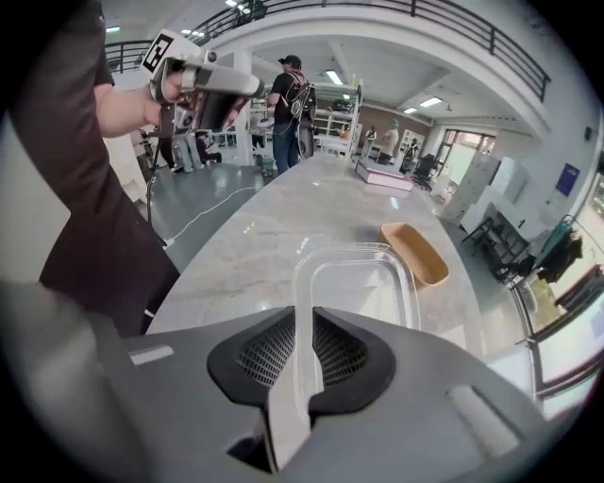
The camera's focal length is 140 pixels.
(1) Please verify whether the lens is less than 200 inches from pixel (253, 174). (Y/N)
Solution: Y
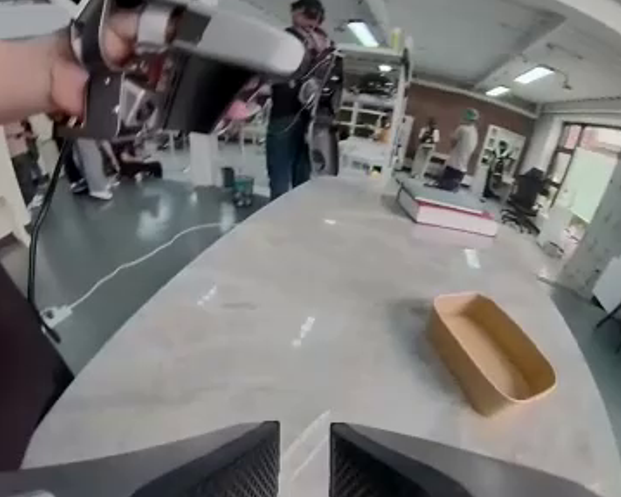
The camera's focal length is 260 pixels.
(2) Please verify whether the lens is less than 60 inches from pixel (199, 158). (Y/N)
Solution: N
